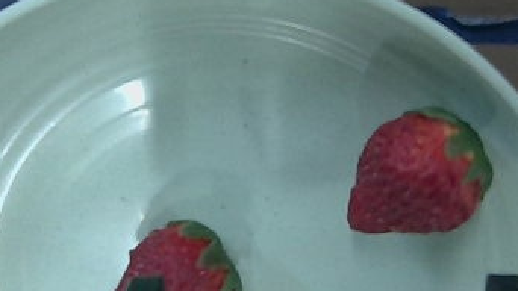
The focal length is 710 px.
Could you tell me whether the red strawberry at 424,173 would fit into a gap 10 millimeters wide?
no
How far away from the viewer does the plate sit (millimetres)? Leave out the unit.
186
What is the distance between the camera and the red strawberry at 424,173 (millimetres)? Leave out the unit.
170
